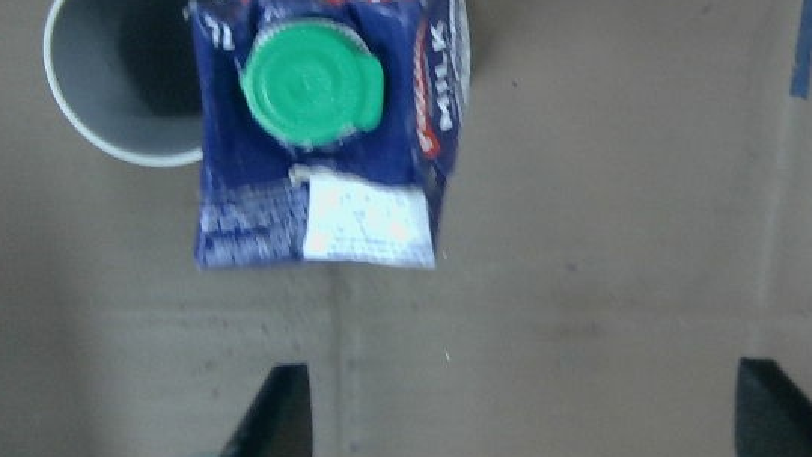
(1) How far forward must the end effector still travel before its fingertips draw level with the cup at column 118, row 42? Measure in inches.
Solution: 6.2 inches
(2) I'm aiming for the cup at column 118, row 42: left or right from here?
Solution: Left
